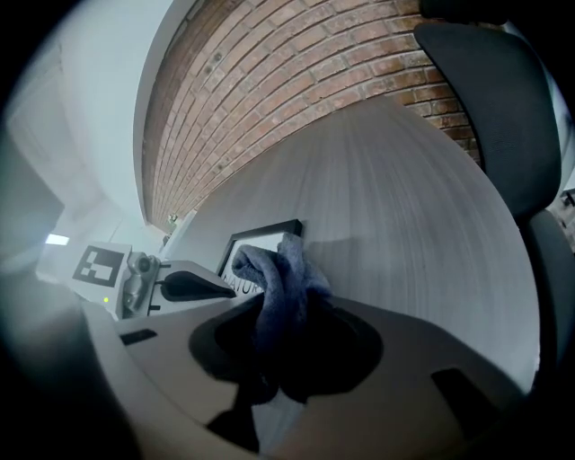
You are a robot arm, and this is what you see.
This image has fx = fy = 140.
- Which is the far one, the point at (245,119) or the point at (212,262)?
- the point at (245,119)
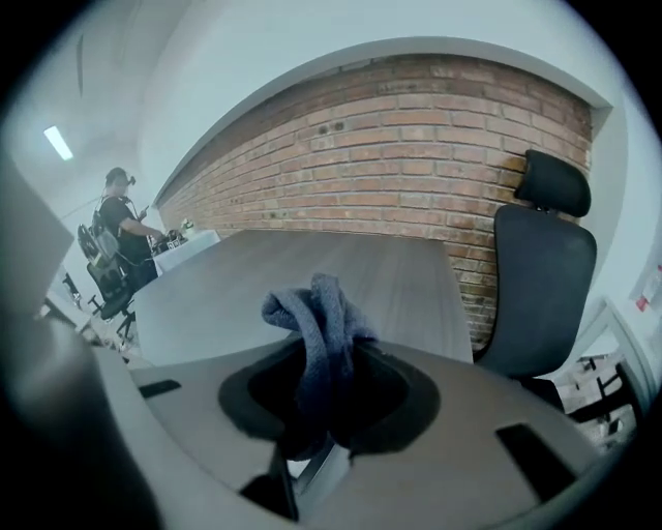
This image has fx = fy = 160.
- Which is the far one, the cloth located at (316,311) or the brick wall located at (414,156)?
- the brick wall
